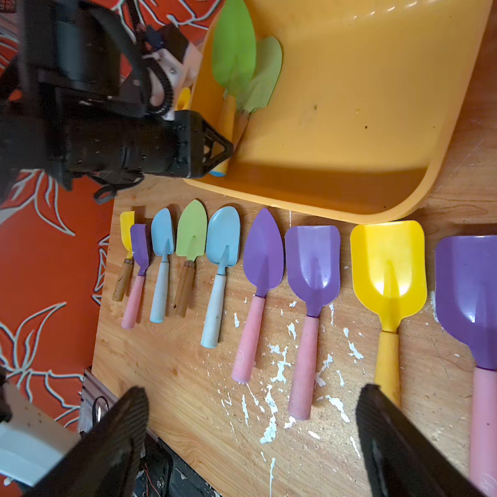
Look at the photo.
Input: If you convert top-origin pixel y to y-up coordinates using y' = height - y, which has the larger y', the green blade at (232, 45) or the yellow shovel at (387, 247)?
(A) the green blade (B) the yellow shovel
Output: A
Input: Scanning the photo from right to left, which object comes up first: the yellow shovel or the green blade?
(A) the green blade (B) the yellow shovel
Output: B
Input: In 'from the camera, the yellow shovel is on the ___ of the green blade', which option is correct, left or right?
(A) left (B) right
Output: B
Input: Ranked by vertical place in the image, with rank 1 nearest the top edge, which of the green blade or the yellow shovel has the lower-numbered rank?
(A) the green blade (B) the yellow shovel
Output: A
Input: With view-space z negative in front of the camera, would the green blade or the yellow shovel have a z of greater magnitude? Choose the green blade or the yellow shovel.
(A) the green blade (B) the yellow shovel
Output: A
